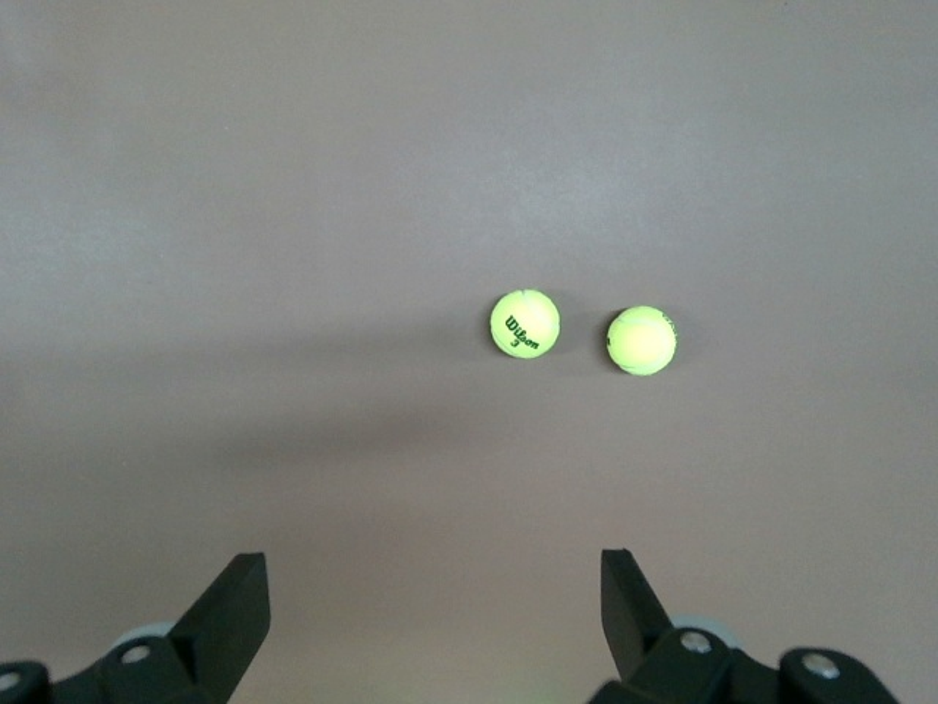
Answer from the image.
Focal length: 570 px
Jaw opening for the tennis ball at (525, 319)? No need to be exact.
Looks like 6 centimeters.

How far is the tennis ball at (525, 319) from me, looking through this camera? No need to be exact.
That's 53 centimeters.

